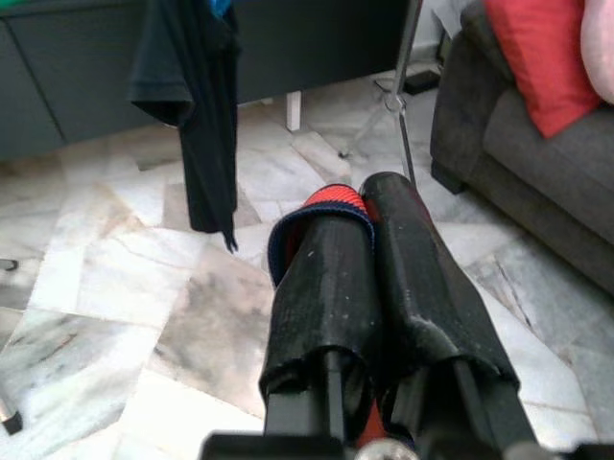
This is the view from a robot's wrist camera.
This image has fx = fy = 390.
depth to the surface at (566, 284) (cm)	103.9
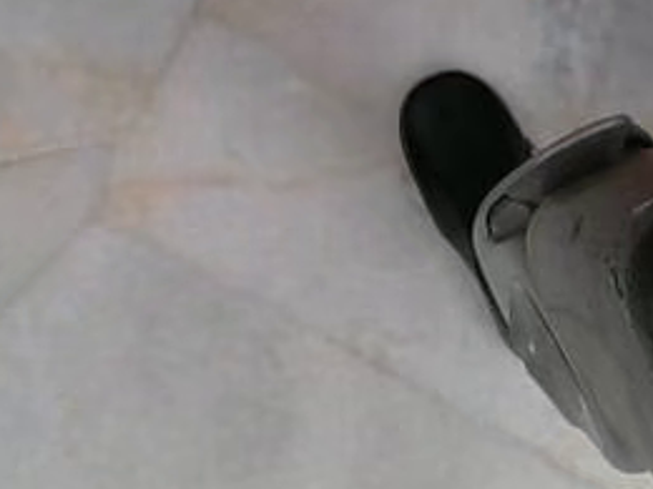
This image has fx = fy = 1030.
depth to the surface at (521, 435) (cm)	67.6
